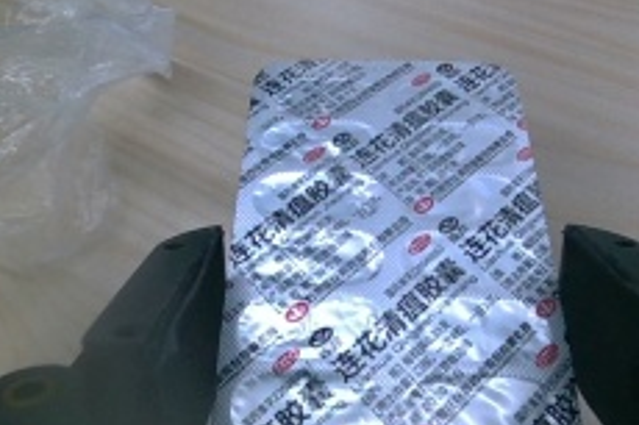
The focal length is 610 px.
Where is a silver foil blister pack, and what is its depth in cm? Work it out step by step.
Location: (395, 362)
Edge pixels: (231, 263), (551, 263)
Size in pixels = 551 - 231 = 320 px
Real size ≈ 4.9 cm
Depth = focal length × real size / size in pixels = 610 × 4.9 / 320 = 9.3 cm
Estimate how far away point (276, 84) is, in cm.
11.7
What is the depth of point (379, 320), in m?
0.088
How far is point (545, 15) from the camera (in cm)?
19.8
